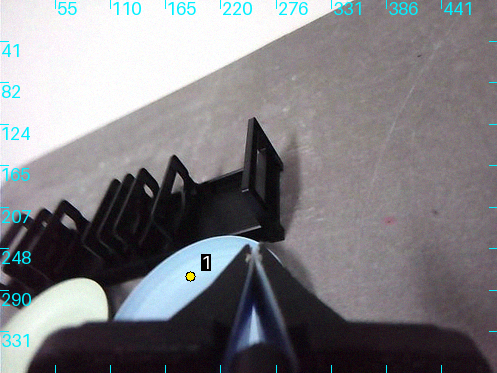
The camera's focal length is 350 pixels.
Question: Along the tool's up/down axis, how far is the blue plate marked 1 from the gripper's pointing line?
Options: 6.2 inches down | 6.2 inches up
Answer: 6.2 inches down

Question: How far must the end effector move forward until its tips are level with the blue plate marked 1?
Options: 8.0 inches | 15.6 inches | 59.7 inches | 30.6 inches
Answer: 8.0 inches

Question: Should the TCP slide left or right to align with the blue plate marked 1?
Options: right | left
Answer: left

